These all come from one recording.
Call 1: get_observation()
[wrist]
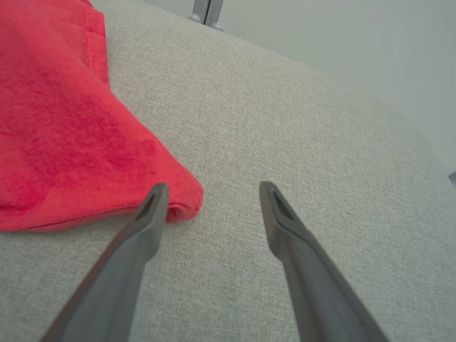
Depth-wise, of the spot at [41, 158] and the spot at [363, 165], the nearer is the spot at [41, 158].
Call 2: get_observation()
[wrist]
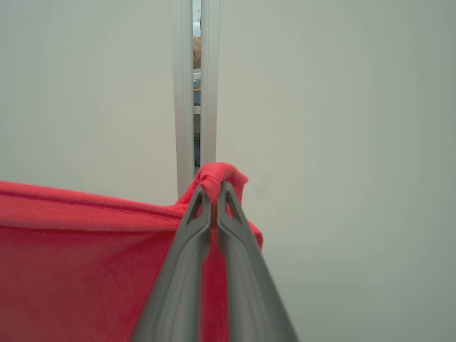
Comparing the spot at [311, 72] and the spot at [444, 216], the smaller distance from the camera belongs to the spot at [311, 72].
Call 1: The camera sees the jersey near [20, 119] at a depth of 12.0 cm.
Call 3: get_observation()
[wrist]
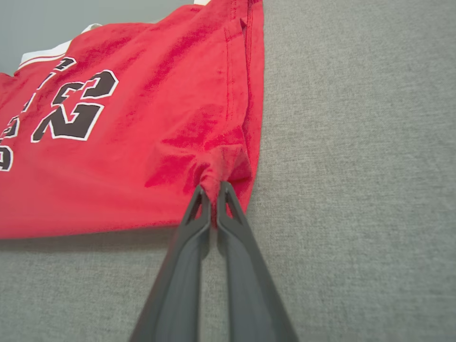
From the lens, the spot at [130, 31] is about 27.0 cm away.
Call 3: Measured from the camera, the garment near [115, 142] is 17.6 cm away.
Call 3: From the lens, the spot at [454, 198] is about 11.5 cm away.
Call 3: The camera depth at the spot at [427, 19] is 18.7 cm.
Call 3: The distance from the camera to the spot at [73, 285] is 13.5 cm.
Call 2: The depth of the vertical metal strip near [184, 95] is 47.9 cm.
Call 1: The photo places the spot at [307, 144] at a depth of 24.7 cm.
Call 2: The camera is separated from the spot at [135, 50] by 43.5 cm.
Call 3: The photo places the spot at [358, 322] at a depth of 10.1 cm.
